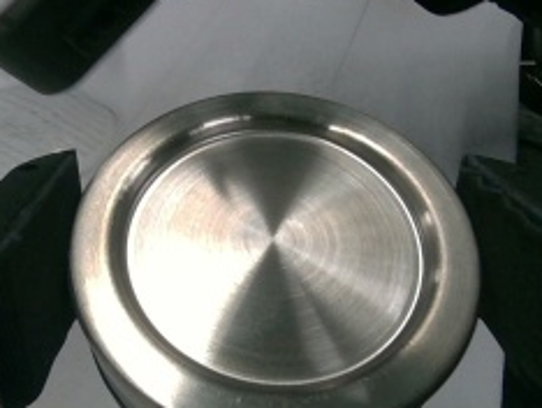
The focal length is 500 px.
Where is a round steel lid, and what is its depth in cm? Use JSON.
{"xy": [274, 265], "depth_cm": 8.4}
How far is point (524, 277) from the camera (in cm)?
8.3
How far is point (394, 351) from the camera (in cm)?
7.6
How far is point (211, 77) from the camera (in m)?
0.30
